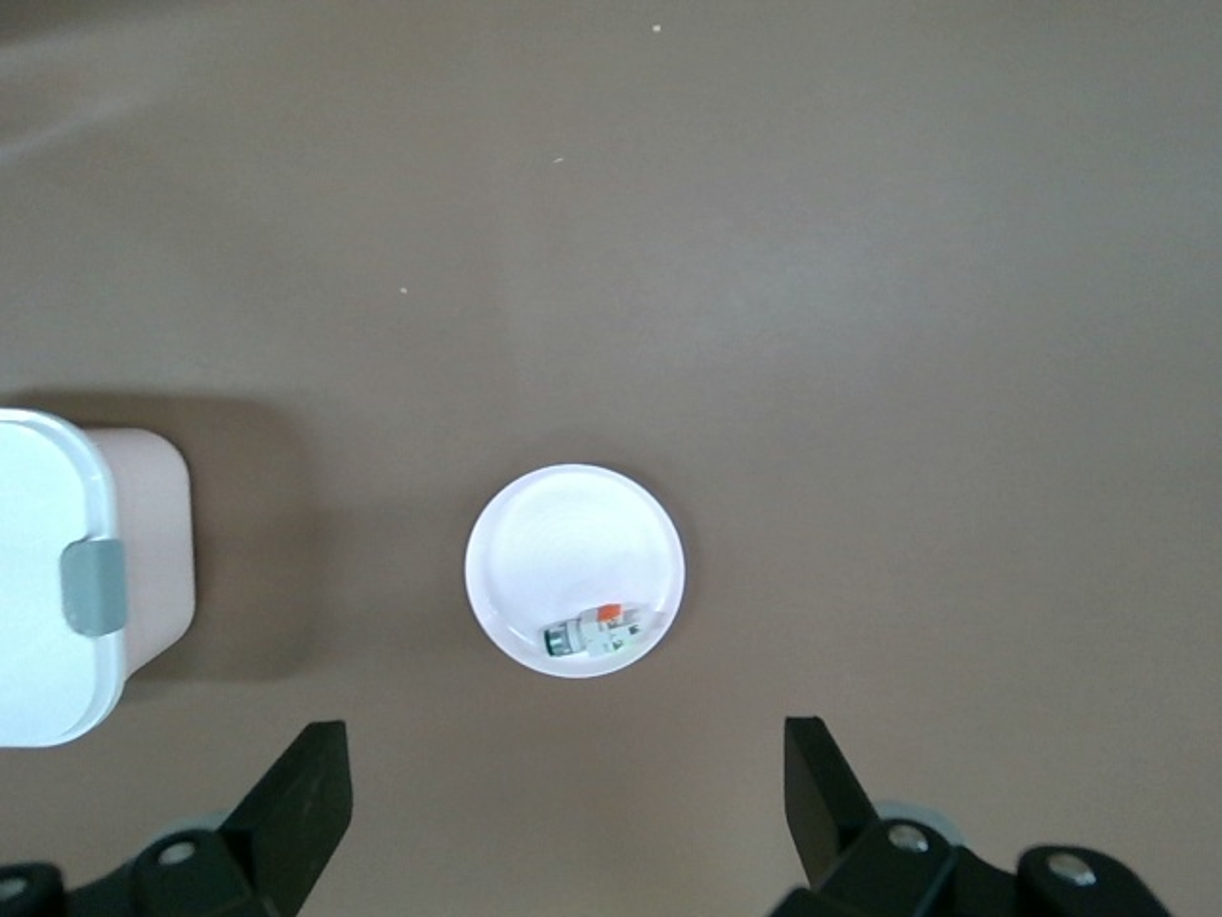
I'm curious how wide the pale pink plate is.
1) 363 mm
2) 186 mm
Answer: 2)
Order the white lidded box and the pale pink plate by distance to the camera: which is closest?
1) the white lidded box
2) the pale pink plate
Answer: 1)
